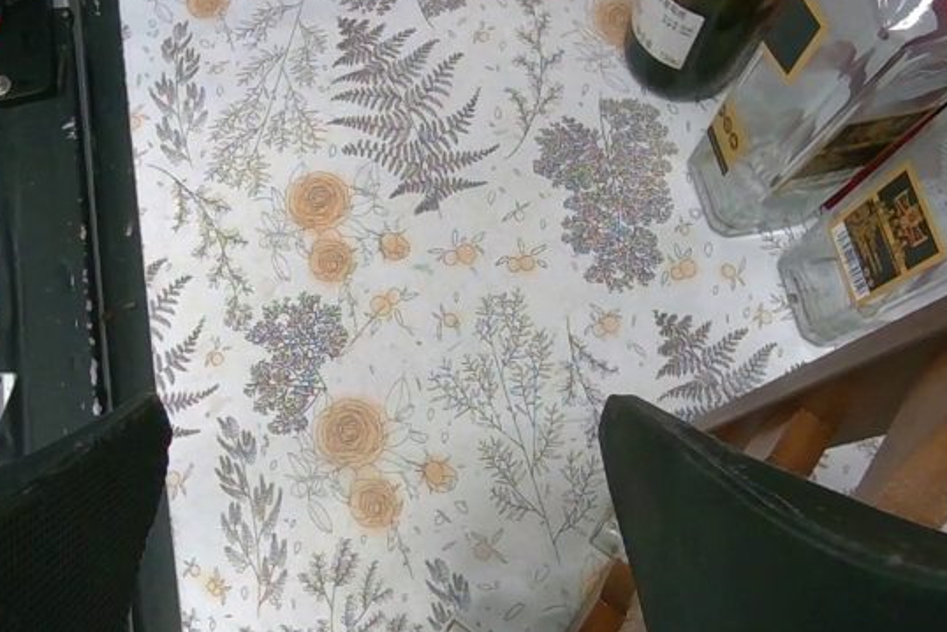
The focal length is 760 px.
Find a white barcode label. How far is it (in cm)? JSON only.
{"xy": [666, 25], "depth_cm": 42.5}
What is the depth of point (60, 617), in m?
0.10
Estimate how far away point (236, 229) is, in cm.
47.7
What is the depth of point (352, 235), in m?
0.47
